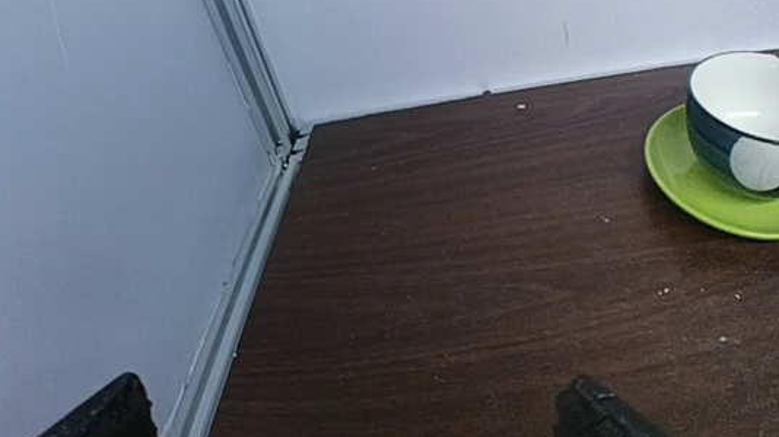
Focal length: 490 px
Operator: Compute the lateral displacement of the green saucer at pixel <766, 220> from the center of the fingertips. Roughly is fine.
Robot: Just about 25 centimetres to the right.
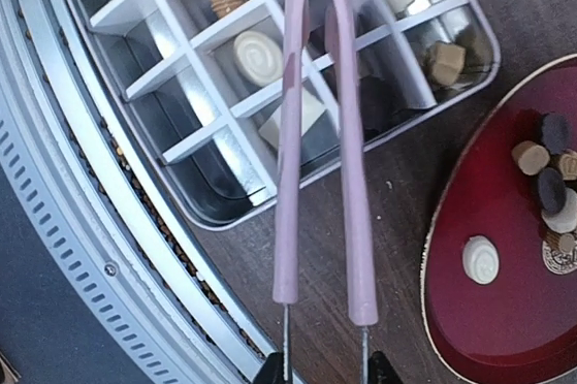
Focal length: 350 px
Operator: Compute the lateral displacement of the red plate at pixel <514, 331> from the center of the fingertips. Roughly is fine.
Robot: Just about 17 centimetres to the right.
